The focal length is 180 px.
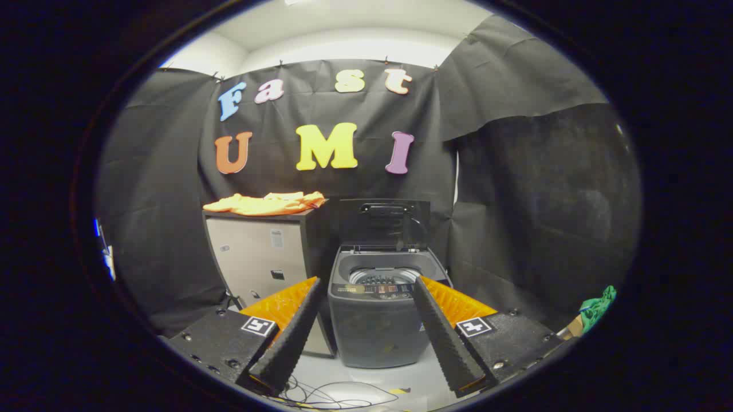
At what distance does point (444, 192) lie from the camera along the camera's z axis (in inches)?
42.37

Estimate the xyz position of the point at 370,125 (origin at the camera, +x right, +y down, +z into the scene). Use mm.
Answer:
(-9, -571, 1007)

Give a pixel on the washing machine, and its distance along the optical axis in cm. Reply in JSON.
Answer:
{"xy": [381, 309], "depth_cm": 45.0}

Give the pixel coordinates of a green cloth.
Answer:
(597, 306)

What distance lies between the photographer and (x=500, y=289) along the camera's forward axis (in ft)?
2.26

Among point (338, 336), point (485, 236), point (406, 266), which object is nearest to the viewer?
point (338, 336)

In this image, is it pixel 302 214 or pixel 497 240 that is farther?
pixel 497 240

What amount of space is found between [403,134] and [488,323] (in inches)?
45.62

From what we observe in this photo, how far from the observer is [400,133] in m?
1.04

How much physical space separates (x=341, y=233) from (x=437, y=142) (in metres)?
0.86

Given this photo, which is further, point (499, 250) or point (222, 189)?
point (222, 189)

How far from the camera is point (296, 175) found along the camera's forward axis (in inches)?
39.95

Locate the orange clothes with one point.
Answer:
[264,203]

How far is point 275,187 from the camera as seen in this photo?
101.2 cm

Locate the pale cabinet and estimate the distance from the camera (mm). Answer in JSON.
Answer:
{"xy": [260, 257], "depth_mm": 437}

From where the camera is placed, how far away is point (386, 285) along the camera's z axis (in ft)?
1.70

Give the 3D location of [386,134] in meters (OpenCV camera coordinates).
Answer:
(0.088, -0.511, 1.034)

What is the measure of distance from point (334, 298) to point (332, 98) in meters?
1.20

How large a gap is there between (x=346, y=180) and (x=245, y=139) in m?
0.76

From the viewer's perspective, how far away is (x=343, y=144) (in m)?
1.01

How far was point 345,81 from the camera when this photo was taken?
92.1 cm
